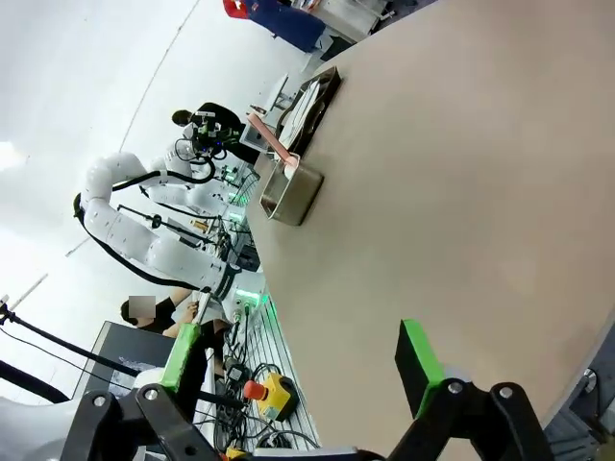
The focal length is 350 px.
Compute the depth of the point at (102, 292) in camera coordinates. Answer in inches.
170.7
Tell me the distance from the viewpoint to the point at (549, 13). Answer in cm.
23.0
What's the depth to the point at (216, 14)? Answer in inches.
179.8
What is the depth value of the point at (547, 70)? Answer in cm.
22.4
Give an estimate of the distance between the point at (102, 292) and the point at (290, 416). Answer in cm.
469.2
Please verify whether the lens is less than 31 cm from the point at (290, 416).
no
